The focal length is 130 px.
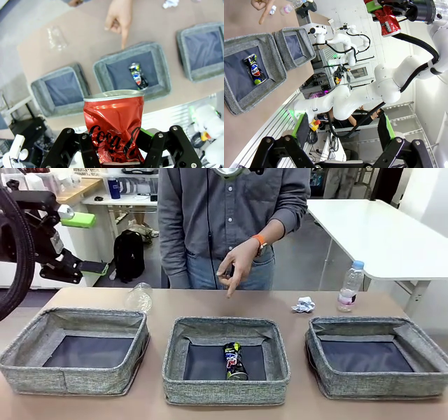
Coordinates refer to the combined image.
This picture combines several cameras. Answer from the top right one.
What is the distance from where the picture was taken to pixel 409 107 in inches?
135.62

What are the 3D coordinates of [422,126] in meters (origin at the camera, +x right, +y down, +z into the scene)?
(2.271, 1.082, 2.750)

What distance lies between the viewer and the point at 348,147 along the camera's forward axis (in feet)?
9.877

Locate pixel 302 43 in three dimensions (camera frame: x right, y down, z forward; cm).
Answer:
(-23.9, -28.9, 81.0)

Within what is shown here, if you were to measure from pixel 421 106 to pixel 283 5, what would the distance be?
345.9cm

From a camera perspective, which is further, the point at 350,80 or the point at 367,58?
the point at 367,58

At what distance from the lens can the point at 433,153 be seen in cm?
192.7

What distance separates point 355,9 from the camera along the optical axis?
111.64 inches

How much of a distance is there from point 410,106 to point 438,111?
155.1cm

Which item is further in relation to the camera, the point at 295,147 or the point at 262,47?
the point at 262,47

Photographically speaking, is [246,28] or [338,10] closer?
[246,28]

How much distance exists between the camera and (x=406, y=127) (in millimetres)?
2927

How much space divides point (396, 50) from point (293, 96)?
297.8cm

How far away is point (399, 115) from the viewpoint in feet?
10.942

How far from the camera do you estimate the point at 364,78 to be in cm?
281.8

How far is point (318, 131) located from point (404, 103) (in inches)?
128.77

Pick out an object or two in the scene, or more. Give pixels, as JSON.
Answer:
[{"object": "black cable", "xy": [420, 42]}]

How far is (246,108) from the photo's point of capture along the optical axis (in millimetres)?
339
